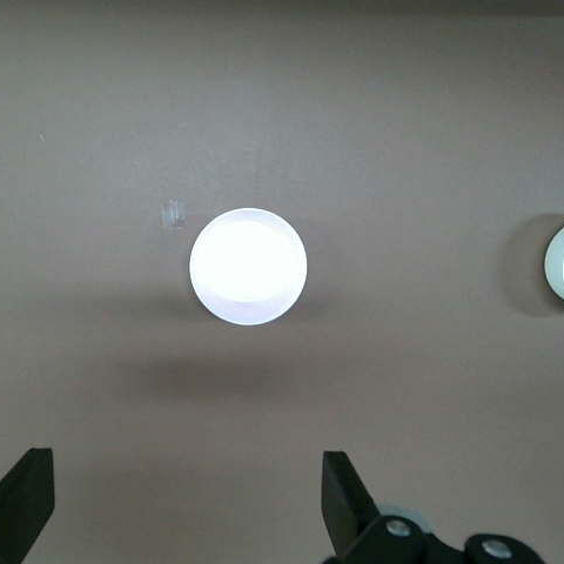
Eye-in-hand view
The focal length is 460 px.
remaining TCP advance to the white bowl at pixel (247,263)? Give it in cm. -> ~34.7 centimetres
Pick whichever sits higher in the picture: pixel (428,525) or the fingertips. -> the fingertips
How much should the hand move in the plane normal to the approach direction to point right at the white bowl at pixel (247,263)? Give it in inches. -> 1.6 inches right, then 2.3 inches up
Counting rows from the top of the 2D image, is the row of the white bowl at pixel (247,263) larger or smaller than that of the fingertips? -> smaller
